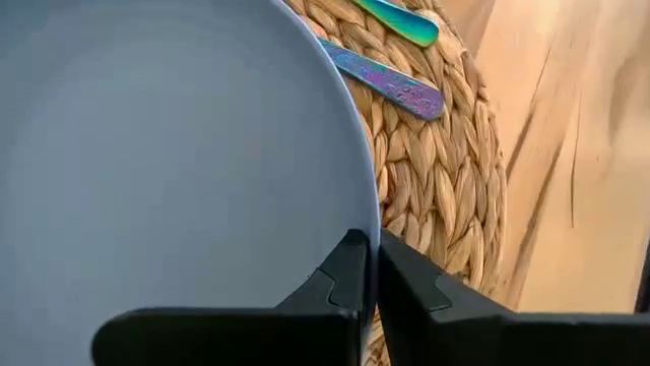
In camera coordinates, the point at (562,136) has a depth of 24 centimetres.
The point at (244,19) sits 11 centimetres from the camera.
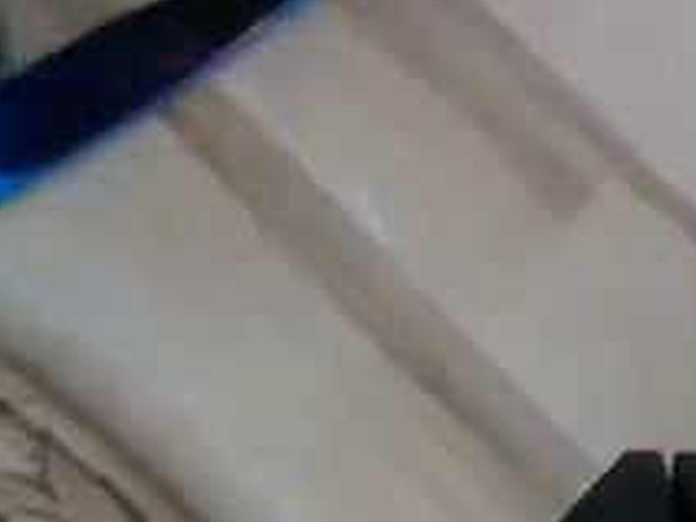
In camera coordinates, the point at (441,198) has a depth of 19 centimetres.
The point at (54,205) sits 22 centimetres from the camera.
